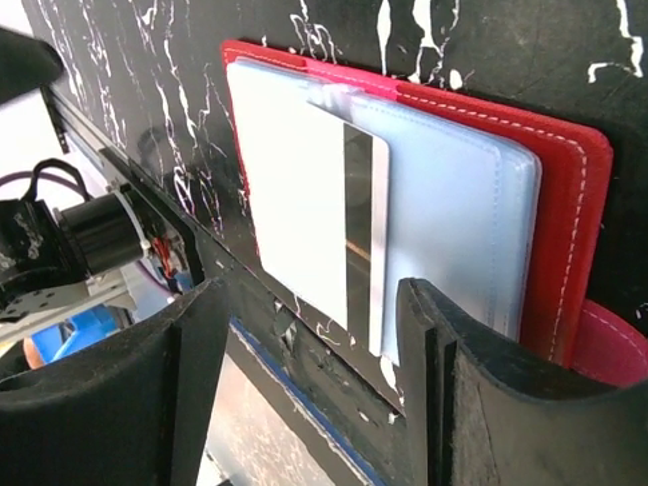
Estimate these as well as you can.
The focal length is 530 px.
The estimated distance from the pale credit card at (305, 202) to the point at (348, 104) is 49 millimeters.
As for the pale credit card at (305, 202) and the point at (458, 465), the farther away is the pale credit card at (305, 202).
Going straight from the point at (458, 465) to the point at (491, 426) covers 19 millimeters.
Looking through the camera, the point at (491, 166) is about 114 millimeters away.
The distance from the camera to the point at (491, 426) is 66 millimeters.
